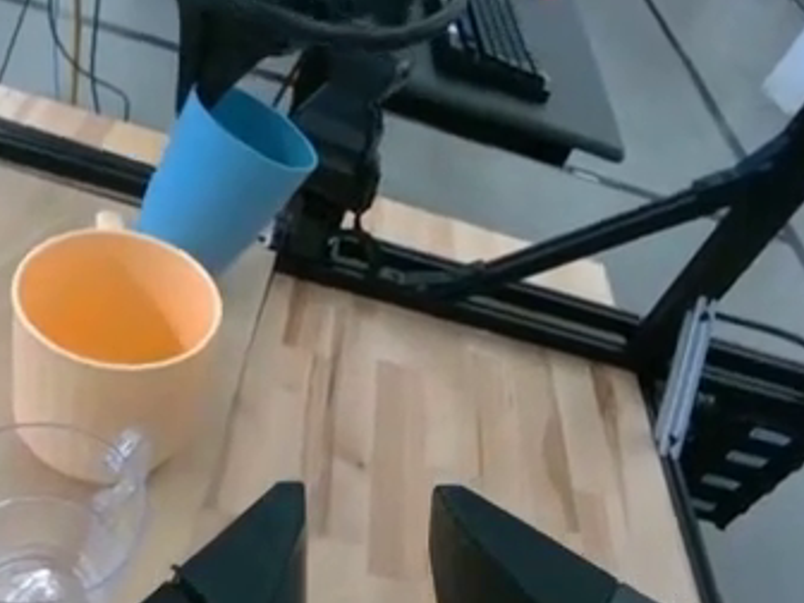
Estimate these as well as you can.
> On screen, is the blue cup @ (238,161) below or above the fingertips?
Above.
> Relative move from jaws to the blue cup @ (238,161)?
1.7 inches left, 1.0 inches up, 12.3 inches forward.
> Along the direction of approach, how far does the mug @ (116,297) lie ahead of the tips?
9.9 inches.
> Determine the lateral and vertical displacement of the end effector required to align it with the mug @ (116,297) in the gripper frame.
3.8 inches left, 1.2 inches down.
